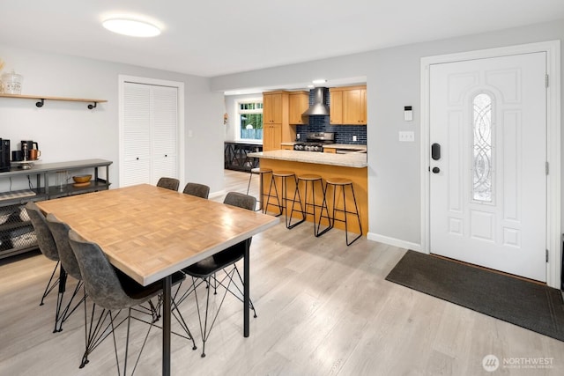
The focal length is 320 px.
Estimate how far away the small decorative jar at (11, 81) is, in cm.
334.0
